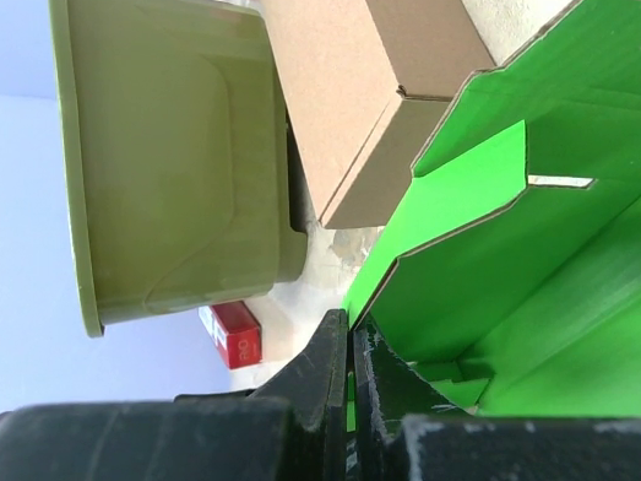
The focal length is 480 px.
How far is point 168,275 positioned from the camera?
353 millimetres

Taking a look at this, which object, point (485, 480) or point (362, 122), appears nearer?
point (485, 480)

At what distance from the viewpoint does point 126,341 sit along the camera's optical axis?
773 millimetres

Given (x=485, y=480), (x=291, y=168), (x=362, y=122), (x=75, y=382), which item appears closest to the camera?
(x=485, y=480)

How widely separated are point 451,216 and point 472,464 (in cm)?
7.5

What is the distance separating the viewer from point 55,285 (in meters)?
0.76

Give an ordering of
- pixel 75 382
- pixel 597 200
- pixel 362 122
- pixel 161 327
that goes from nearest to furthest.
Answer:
1. pixel 597 200
2. pixel 362 122
3. pixel 75 382
4. pixel 161 327

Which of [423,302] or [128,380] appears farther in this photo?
[128,380]

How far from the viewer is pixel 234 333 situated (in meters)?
0.55

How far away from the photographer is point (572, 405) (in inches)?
6.35

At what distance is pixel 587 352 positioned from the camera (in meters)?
0.15

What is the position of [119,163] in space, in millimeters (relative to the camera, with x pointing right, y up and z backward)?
(-130, 50, -326)

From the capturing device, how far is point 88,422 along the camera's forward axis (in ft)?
0.11

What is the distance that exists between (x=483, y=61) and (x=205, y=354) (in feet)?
2.35

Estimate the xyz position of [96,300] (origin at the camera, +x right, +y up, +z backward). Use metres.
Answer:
(-0.150, -0.040, -0.332)

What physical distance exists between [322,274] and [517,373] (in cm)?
21.2

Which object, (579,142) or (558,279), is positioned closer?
(579,142)

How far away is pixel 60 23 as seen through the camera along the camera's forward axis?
30.5 centimetres

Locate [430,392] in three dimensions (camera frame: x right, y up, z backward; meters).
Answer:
(0.019, -0.026, -0.079)

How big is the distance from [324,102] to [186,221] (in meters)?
0.17

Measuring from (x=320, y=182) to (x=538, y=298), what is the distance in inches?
4.45

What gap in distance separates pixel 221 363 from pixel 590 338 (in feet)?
2.38

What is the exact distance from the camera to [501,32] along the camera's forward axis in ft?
0.62
